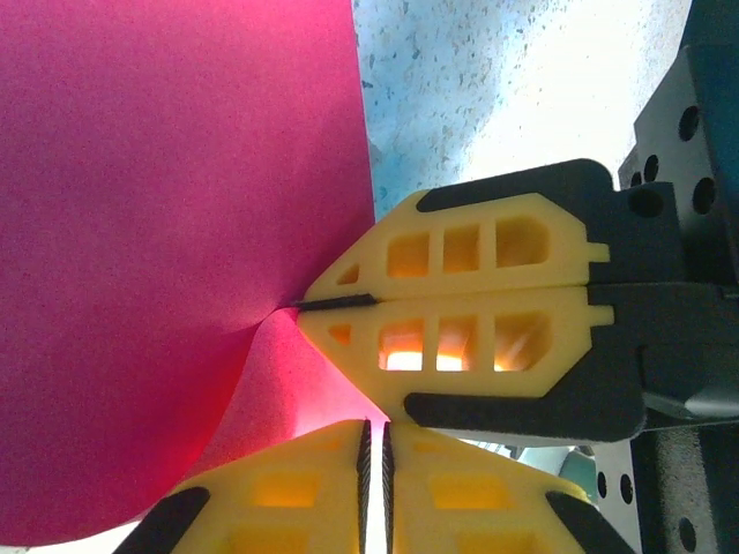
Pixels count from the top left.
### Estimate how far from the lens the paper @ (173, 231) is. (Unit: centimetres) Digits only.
7.8

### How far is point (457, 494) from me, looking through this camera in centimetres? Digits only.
7.0

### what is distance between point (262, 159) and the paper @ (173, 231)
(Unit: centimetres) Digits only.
2.2

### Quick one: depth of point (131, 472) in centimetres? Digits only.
8.4

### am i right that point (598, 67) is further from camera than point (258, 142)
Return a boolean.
True

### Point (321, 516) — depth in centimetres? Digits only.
5.6

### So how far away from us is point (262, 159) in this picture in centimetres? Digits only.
8.8

